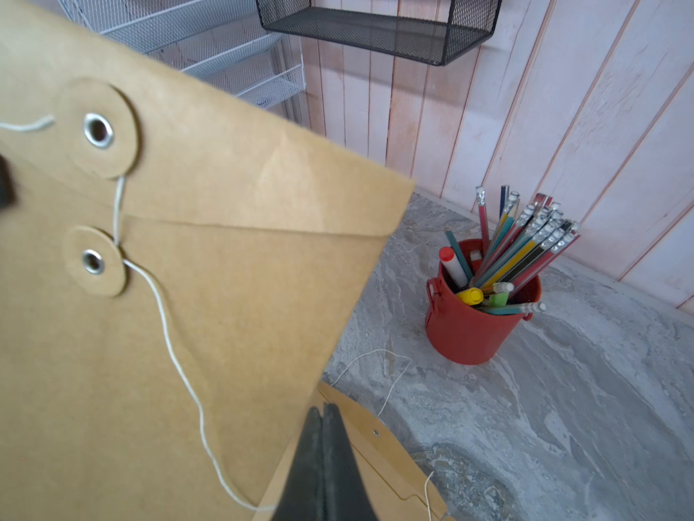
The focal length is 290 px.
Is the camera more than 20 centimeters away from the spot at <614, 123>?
yes

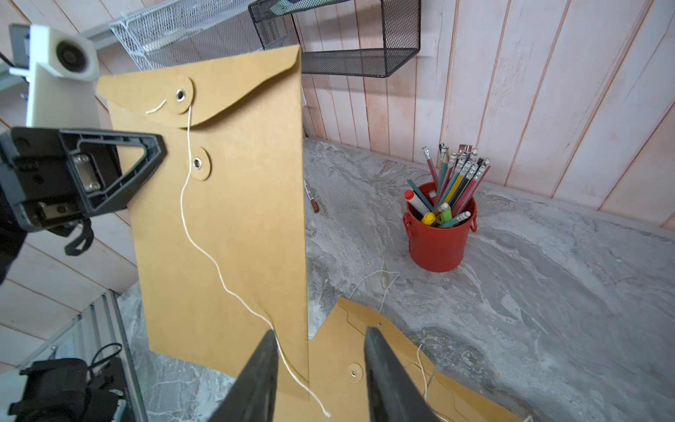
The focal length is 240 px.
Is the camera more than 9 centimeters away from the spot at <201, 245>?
yes

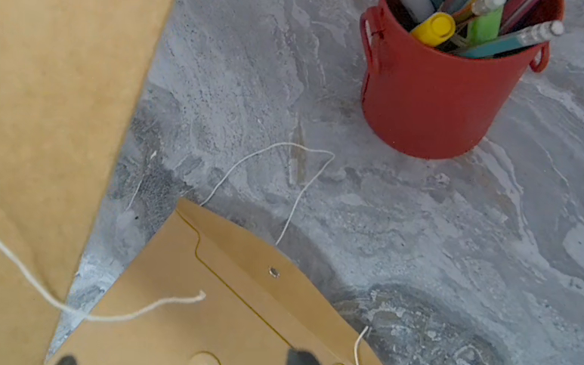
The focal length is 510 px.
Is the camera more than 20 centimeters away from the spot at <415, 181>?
yes

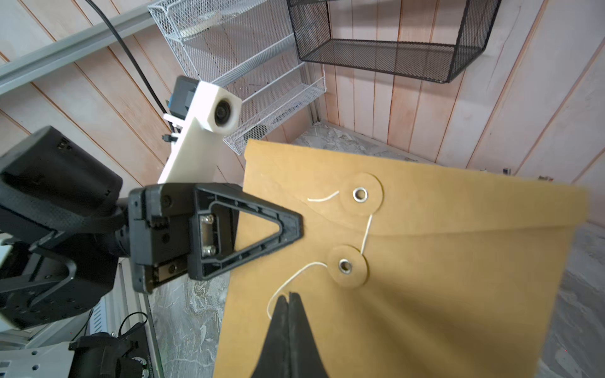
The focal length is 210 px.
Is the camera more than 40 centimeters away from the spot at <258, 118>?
yes

